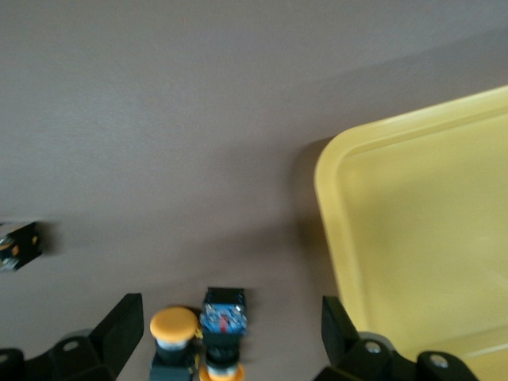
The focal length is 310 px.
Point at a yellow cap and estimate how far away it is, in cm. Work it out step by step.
Pixel: (173, 325)
Edges: (150, 325), (197, 325)
Apparent span = 197 - 150 = 47 px
Real span ≈ 3.8 cm
Depth = focal length × real span / apparent span = 310 × 3.8 / 47 = 25.1 cm
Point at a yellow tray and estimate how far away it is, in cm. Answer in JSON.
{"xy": [411, 186], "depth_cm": 25.6}
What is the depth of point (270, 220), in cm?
25.9
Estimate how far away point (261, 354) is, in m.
0.285
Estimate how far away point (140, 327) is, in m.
0.149
